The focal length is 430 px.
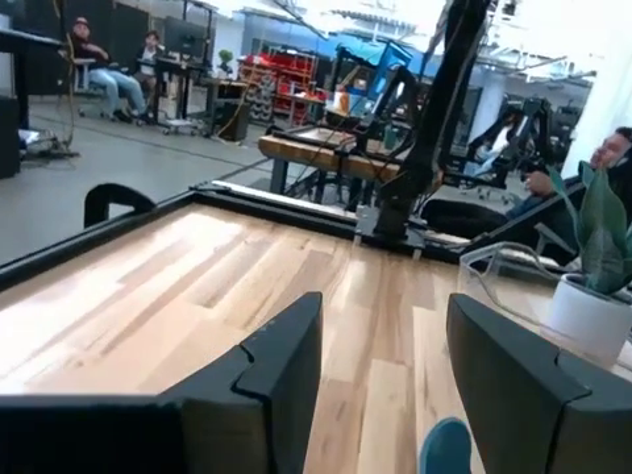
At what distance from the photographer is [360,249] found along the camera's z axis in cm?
73.6

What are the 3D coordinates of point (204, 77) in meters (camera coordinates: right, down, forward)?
(-1.360, -1.974, 5.402)

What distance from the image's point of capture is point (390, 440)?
331 millimetres

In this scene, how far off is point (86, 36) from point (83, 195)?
7.607 ft

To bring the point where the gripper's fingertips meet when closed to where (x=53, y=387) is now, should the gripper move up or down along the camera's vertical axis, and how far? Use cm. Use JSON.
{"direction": "down", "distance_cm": 9.2}

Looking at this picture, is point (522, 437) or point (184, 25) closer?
point (522, 437)

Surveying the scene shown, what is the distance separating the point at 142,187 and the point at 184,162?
1116 mm

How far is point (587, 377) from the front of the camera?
6.1 centimetres

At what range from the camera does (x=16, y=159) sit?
11.606ft

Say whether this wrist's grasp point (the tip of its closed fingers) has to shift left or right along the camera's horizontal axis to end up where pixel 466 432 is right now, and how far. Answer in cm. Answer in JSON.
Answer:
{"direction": "right", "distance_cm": 4.8}

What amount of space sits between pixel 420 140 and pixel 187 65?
17.264 ft

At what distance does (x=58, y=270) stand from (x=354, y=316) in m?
0.335

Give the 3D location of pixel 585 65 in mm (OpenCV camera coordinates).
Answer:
(2836, -1815, 4247)

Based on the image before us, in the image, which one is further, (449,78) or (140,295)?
(449,78)

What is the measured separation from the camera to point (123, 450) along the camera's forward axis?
37 mm

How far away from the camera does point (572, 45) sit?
421.6 cm

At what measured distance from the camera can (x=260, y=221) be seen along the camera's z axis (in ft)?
2.562

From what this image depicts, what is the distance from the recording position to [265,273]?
1.899 feet

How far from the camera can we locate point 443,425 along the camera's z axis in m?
0.178

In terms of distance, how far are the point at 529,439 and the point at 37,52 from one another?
16.556 ft

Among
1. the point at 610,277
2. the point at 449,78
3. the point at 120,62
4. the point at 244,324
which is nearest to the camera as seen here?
the point at 244,324

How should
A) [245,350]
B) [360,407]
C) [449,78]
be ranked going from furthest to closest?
[449,78], [360,407], [245,350]

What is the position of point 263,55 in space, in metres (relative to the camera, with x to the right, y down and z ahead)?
(-0.618, -2.186, 5.229)

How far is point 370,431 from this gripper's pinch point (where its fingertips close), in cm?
26.7

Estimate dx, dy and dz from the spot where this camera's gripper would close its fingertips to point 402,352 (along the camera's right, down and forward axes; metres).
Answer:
(0.074, 0.105, 0.346)

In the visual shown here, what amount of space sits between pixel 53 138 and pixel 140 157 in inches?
31.30

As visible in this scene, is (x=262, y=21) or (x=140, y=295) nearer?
(x=140, y=295)
